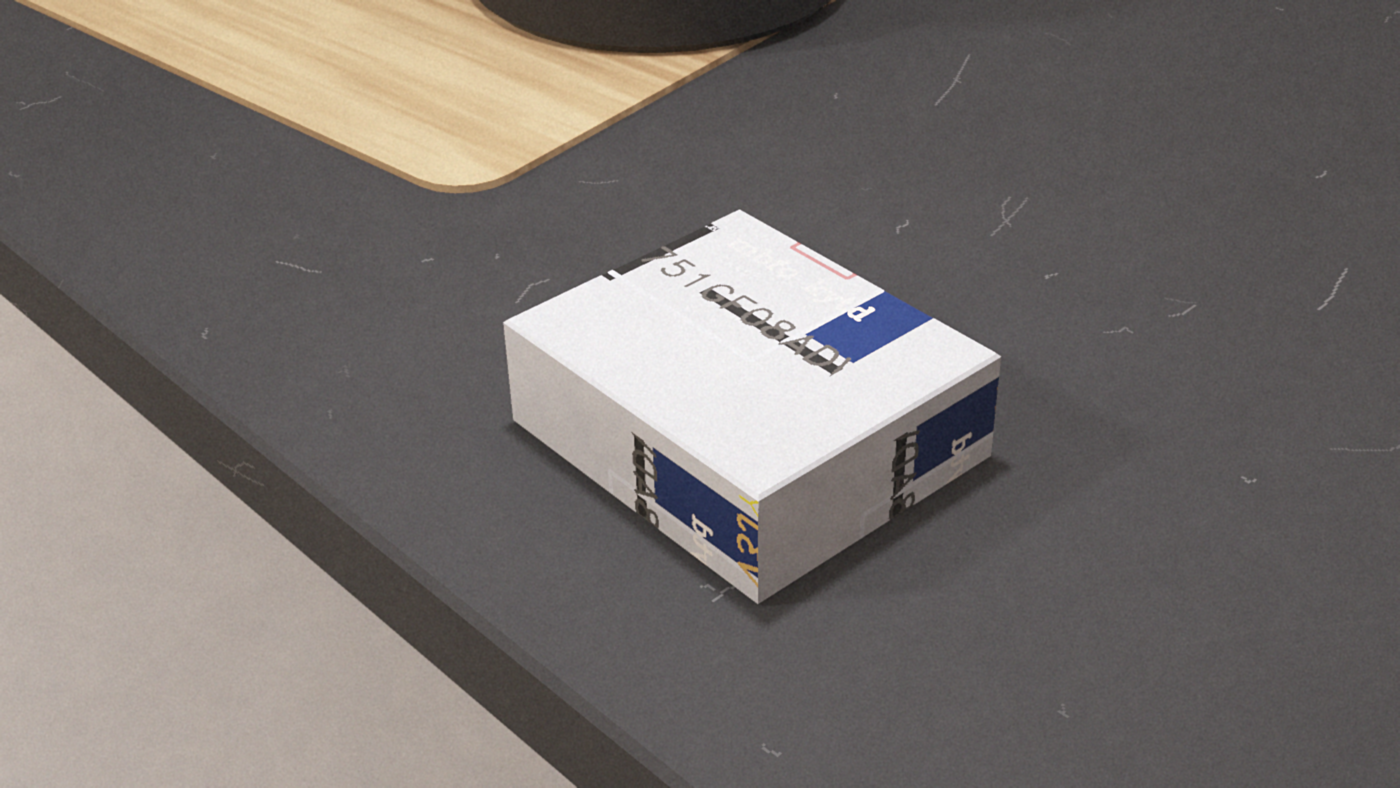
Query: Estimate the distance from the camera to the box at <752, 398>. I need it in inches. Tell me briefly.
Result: Close to 14.3 in.
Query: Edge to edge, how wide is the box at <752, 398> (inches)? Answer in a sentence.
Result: I'd say 3.4 in.
